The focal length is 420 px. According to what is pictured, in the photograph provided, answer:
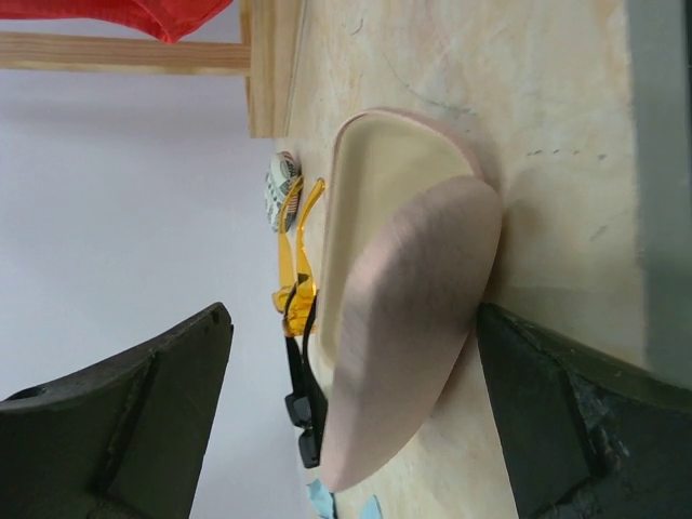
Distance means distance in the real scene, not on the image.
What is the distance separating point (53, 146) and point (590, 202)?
0.812 meters

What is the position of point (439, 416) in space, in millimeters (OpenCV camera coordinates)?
(42, 75, 202)

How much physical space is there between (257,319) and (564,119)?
2.308ft

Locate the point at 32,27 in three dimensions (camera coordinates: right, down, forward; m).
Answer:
(-0.506, -0.370, 0.666)

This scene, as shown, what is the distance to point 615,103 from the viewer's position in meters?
0.098

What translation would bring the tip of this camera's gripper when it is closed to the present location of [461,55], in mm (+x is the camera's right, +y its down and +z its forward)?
(41, -97, 10)

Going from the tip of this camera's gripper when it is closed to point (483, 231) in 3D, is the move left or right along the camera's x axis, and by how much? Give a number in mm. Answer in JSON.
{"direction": "right", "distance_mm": 39}

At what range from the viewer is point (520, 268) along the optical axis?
0.136 meters

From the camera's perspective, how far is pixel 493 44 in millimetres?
139

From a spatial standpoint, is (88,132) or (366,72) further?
(88,132)

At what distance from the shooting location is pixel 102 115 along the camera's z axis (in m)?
0.699

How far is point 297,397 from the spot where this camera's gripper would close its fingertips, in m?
0.366

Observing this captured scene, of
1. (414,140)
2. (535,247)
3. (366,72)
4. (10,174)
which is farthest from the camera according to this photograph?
(10,174)

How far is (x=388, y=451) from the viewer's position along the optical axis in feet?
0.538

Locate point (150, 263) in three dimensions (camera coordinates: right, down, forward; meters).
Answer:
(-0.343, 0.005, 0.718)

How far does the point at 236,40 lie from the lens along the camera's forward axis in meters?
0.689

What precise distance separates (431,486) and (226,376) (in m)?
0.601

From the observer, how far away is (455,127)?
0.167m

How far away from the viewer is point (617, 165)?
0.098 metres

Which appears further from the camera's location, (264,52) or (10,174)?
(10,174)

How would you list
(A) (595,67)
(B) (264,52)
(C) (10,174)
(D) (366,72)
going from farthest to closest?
(C) (10,174) > (B) (264,52) > (D) (366,72) > (A) (595,67)

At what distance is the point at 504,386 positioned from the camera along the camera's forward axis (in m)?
0.121

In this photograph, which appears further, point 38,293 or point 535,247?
point 38,293

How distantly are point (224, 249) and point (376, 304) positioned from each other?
68.1cm

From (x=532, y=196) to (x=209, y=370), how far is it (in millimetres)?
111

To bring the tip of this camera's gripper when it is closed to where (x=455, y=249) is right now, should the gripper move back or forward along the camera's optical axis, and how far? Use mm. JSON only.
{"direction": "back", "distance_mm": 29}

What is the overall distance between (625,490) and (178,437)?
3.77 inches
